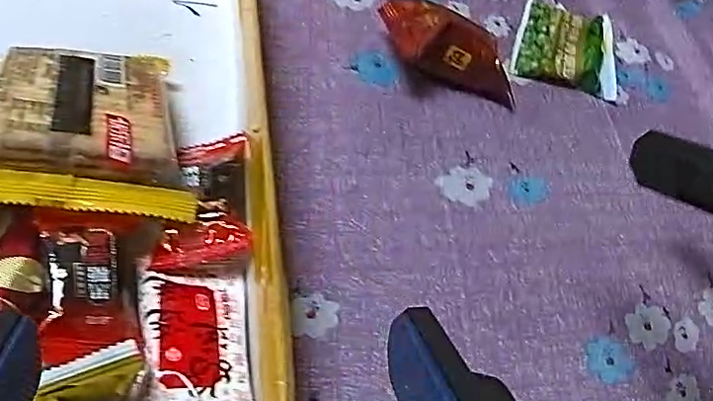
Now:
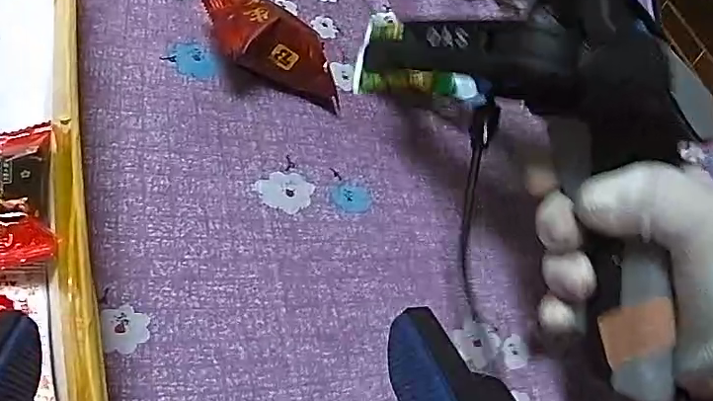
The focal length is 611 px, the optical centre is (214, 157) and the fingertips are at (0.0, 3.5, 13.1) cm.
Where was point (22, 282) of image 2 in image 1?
[221, 275]
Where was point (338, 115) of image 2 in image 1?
[513, 110]
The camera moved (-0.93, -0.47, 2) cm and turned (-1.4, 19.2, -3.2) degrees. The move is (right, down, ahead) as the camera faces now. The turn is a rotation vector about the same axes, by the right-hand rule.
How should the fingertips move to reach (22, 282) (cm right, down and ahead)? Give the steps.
In image 1: (221, 275)
Lens distortion: too large to triangulate
Estimated depth: about 17.9 cm
Right of the camera: about -5.9 cm
Down from the camera: about 3.9 cm
Offset = (right, down, depth) - fingertips = (-5.9, 3.9, 17.9) - (0.0, 3.5, 13.1) = (-5.9, 0.4, 4.8) cm
Between the fingers? no
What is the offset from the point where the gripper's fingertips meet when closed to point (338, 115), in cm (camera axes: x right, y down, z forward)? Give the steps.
In image 1: (513, 110)
Lens distortion: too large to triangulate
Estimated depth: about 30.0 cm
Right of the camera = (x - centre x) * depth / focal length = (338 - 214) * 30.0 / 611 = 6.1 cm
Down from the camera = (y - centre y) * depth / focal length = (115 - 157) * 30.0 / 611 = -2.1 cm
Offset = (right, down, depth) - fingertips = (6.1, -2.1, 30.0) - (0.0, 3.5, 13.1) = (6.1, -5.6, 16.9) cm
Between the fingers? no
